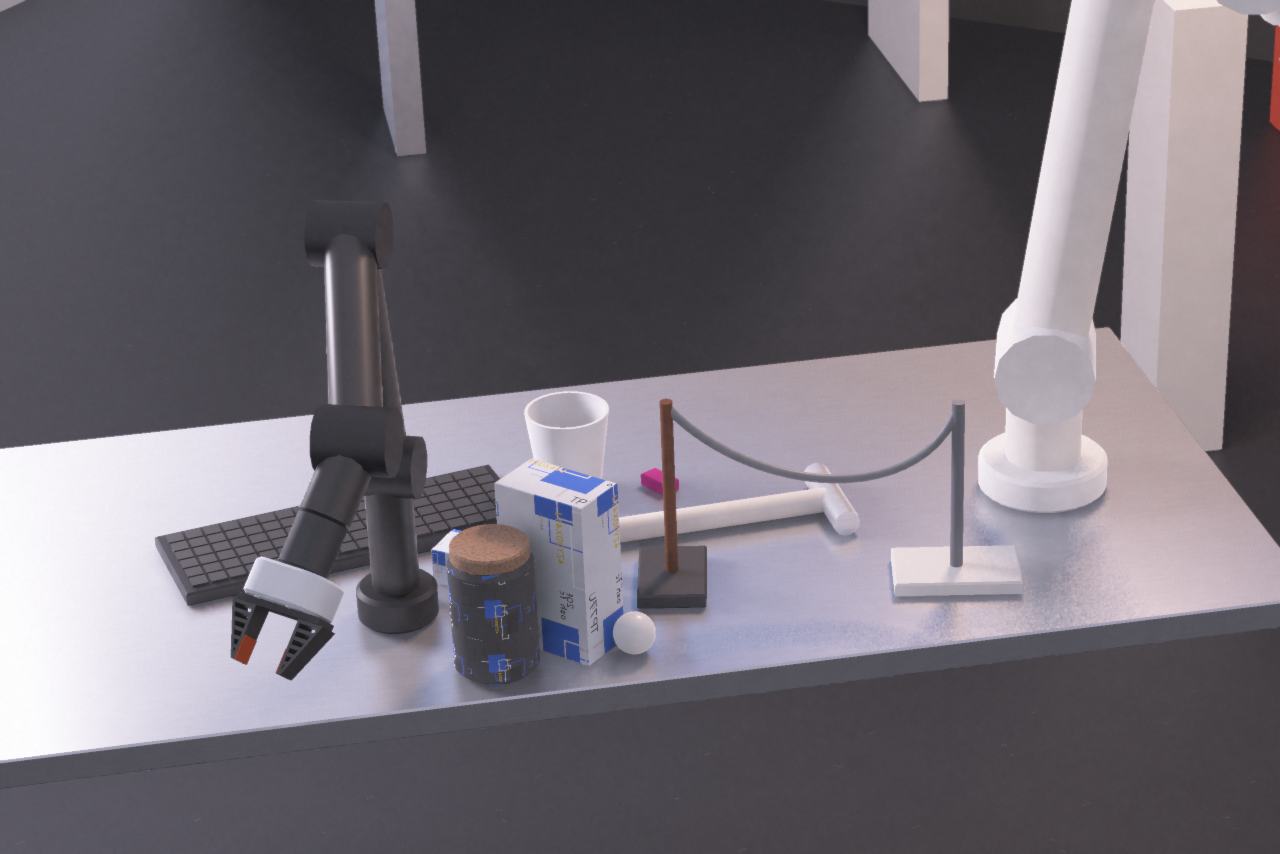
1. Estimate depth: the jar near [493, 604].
2.6 m.
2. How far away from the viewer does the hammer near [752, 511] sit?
2.9 m.
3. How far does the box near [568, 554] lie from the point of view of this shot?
2.6 m.
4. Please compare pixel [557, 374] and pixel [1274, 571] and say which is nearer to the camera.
Pixel [1274, 571].
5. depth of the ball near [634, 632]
2.7 m.
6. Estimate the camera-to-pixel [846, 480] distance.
2.8 m.
